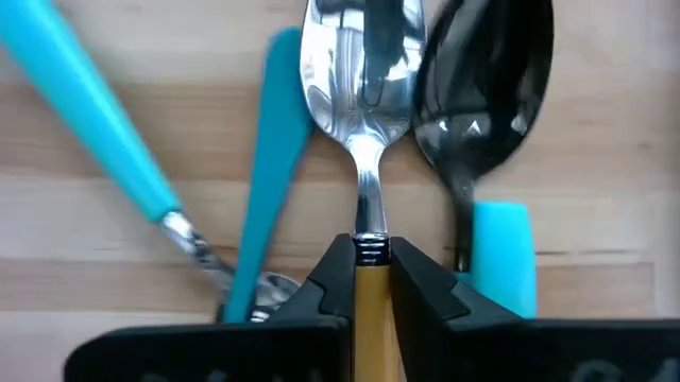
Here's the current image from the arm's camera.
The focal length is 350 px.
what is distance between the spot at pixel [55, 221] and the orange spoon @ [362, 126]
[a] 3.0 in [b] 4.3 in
b
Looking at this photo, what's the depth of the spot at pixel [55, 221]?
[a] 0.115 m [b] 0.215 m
a
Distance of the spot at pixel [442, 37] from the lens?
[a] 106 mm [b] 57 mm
a
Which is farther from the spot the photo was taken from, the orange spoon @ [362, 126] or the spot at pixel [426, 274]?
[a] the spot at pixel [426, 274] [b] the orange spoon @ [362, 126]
b
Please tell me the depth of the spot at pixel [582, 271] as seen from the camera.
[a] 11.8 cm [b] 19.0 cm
a
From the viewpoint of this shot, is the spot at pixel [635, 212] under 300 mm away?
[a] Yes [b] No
a
